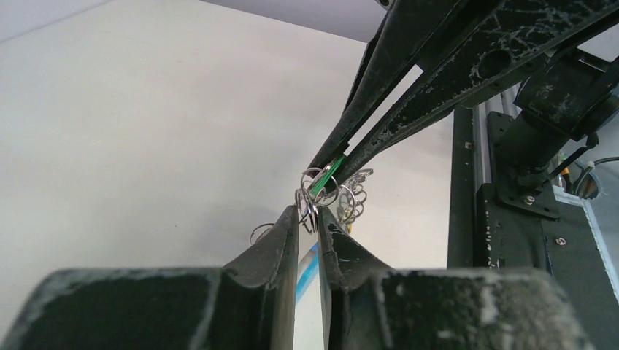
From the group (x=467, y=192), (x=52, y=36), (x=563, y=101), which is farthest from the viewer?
(x=52, y=36)

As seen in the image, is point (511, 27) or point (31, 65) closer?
point (511, 27)

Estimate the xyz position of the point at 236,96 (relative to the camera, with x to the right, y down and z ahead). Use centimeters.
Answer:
(-11.0, -11.9, 46.1)

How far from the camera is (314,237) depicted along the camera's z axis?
31.4 cm

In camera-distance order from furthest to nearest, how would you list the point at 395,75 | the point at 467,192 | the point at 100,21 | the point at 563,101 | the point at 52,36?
the point at 100,21, the point at 52,36, the point at 467,192, the point at 563,101, the point at 395,75

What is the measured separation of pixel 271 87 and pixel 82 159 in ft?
0.873

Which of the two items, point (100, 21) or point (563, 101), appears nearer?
point (563, 101)

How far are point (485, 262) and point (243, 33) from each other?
0.559 meters

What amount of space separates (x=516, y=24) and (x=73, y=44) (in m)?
0.631

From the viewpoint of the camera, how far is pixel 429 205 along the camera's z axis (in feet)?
1.184

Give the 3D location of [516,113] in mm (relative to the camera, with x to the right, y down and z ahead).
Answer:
(320, -101, 489)

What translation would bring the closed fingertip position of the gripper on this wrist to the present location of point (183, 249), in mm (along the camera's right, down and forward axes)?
(-117, 49, 140)

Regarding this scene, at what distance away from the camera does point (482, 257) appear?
32.4 cm

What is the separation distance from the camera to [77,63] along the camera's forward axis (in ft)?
1.545

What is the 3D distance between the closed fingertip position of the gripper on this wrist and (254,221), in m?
0.182

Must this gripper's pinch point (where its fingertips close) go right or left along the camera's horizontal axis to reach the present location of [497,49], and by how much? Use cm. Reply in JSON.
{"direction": "right", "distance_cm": 5.7}

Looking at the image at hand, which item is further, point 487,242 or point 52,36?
point 52,36

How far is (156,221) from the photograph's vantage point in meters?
0.306

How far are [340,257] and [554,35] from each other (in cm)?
8.3

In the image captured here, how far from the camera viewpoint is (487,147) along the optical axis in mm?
439

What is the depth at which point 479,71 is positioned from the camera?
0.317ft

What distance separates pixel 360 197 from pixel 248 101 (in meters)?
0.220

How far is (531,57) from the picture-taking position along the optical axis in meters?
0.089

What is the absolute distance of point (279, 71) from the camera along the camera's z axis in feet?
1.711

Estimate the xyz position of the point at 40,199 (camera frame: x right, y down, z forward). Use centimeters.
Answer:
(-26.8, 2.2, 30.8)

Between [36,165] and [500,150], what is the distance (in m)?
0.553

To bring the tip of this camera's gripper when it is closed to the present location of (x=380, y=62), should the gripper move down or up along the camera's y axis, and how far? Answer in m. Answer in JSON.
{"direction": "up", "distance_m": 0.057}
